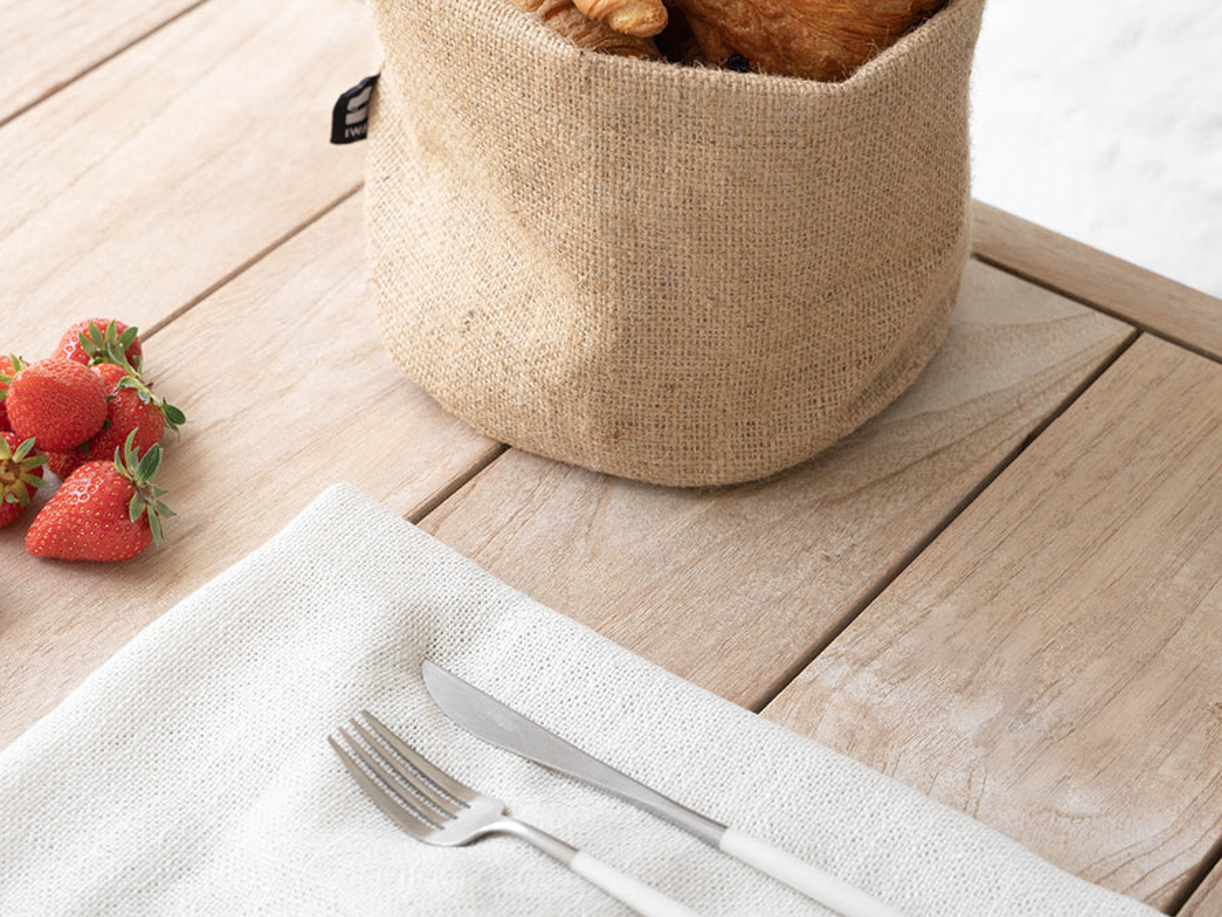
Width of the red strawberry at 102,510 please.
roughly 3.2 cm
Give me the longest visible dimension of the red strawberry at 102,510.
roughly 4.6 cm
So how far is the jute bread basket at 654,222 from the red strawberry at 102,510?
roughly 18.6 cm
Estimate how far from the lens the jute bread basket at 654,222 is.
roughly 79.7 cm
